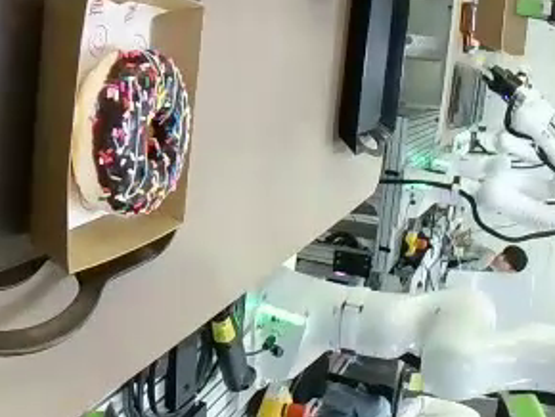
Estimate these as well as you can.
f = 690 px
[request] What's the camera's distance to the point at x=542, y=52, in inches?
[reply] Somewhere near 182.2 inches.
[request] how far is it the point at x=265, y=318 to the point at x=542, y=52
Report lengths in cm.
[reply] roughly 419.3 centimetres
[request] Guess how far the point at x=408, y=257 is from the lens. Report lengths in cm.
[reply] Looks like 288.2 centimetres.
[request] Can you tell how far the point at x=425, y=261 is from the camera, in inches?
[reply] 119.0 inches from the camera.
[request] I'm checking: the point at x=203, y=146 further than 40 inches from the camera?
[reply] No
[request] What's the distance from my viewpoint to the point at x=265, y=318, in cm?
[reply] Somewhere near 112.9 centimetres.
